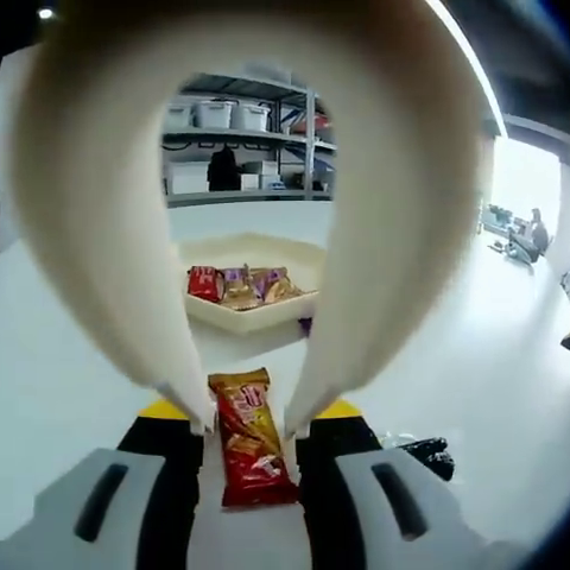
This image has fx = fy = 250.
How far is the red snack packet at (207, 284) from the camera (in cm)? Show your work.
True size ≈ 3.3 cm
Edges: (188, 284), (222, 284)
Size in pixels = 222 - 188 = 34 px
Depth = focal length · true size / size in pixels = 250 · 3.3 / 34 = 24.3 cm
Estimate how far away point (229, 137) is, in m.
2.050
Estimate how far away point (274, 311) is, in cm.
19.1
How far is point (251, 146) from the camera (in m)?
2.514
